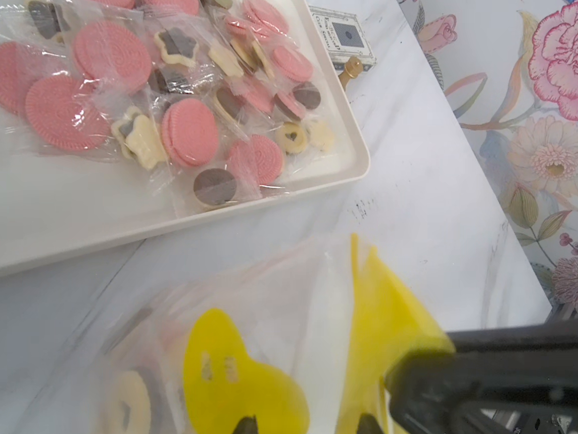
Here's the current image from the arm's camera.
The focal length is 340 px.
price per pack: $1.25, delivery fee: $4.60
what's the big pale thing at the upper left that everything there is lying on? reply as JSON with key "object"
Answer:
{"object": "tray"}
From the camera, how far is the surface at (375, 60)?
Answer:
42.6 centimetres
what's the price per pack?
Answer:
The price per pack is $1.25.
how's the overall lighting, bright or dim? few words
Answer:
Bright, slightly washed out
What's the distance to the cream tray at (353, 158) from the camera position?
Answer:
35.4 centimetres
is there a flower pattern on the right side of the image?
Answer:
Yes, there's a flower pattern on the right side.
